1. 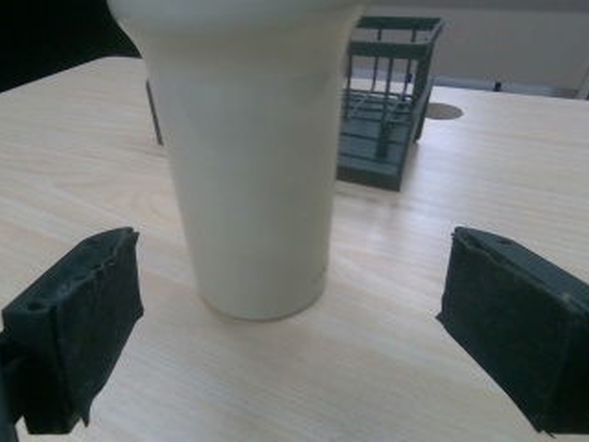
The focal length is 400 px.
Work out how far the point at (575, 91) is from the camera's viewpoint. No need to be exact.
1485 millimetres, roughly.
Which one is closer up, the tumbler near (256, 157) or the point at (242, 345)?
The tumbler near (256, 157) is closest.
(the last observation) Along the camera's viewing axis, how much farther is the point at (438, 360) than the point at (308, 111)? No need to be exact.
About 46 millimetres further away.
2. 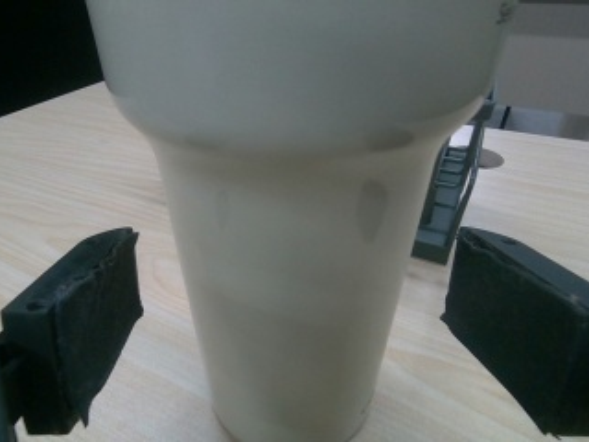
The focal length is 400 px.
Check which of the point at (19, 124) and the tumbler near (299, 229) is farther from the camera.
The point at (19, 124) is farther.
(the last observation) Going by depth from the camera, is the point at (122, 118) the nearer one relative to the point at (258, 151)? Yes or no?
no
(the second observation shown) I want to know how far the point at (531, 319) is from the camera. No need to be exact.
About 79 millimetres.
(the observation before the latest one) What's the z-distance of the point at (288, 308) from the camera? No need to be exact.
It's roughly 206 millimetres from the lens.
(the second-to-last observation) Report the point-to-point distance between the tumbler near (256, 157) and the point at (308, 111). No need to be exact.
Around 25 millimetres.
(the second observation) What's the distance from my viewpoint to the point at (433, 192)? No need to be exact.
Looks like 281 millimetres.
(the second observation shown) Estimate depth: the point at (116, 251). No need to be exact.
Looks like 79 millimetres.
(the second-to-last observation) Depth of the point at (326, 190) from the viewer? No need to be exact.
Estimated at 181 millimetres.
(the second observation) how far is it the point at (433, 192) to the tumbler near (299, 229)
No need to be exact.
Around 213 millimetres.
